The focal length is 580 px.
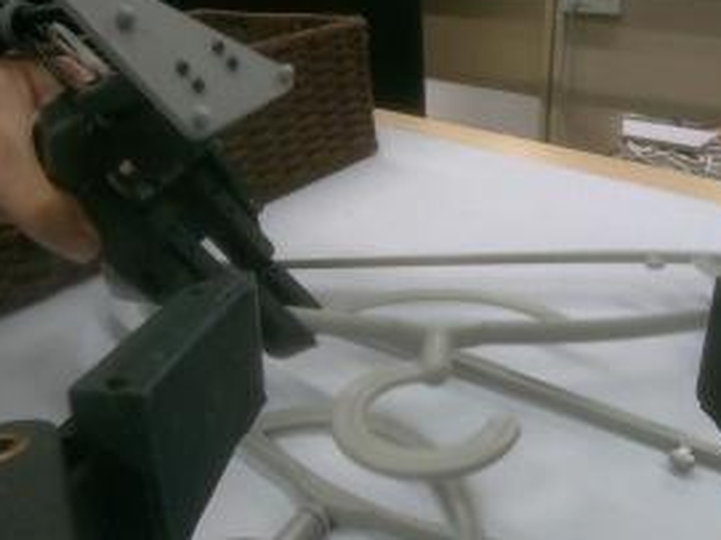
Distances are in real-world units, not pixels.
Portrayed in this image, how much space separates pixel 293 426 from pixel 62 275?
0.220 meters

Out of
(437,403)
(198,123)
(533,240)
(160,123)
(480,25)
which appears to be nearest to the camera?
(198,123)

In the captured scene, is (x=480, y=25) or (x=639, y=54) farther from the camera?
(x=480, y=25)

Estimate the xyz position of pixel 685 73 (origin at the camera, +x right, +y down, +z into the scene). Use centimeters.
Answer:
(87.7, -53.3, 146.0)

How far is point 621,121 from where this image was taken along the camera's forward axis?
2.108 m

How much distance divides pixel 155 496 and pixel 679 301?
1.050ft

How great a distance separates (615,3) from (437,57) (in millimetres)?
693

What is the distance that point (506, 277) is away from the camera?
1.175 ft

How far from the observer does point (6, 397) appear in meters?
0.321

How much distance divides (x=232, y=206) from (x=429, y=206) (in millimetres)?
216

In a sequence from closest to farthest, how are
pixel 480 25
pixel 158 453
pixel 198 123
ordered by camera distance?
pixel 158 453 → pixel 198 123 → pixel 480 25

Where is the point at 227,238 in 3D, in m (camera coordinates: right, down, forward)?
(-0.059, -0.014, 0.269)

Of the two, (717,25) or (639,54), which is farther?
(639,54)

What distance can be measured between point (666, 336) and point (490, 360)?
0.096 metres

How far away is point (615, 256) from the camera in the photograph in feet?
1.158

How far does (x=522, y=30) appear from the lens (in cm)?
174.6

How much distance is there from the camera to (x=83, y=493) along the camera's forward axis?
2.71 inches

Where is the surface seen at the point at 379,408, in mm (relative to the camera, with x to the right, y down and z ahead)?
(10, 66, 279)

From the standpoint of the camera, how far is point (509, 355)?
0.977ft

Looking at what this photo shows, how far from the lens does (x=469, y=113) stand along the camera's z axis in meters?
2.080

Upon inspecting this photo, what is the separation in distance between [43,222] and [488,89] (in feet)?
6.260

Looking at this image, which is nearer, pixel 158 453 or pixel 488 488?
pixel 158 453

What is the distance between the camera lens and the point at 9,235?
14.79 inches
